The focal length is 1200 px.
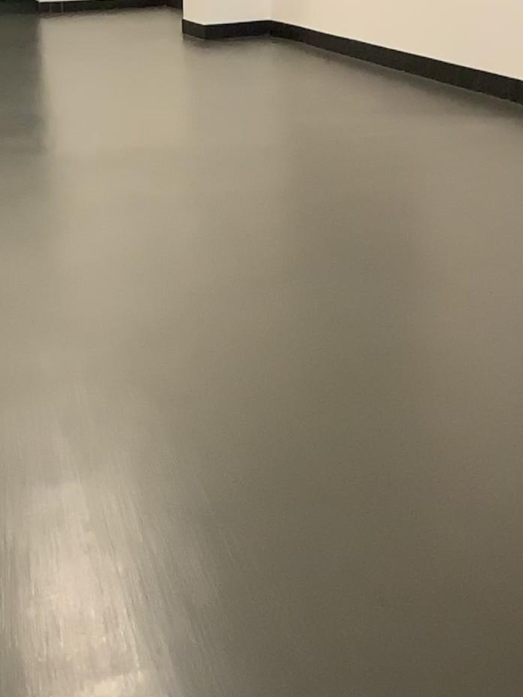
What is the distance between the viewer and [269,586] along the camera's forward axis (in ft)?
5.05

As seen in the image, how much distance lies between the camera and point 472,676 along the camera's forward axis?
136 cm

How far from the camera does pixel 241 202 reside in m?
3.51

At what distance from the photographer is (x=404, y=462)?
189 centimetres

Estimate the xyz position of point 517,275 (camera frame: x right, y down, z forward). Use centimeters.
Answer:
(58, -17, 279)

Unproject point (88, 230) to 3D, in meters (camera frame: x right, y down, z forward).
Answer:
(-0.47, -0.32, 3.26)

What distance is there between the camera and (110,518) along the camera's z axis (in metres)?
1.71

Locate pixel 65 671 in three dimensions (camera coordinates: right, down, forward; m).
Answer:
(-0.22, 0.37, 1.36)

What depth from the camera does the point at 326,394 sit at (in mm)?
2156

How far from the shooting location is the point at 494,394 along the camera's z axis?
2.14m

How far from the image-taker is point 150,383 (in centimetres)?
222

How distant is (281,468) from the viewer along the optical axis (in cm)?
188

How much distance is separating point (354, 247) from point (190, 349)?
0.81 metres
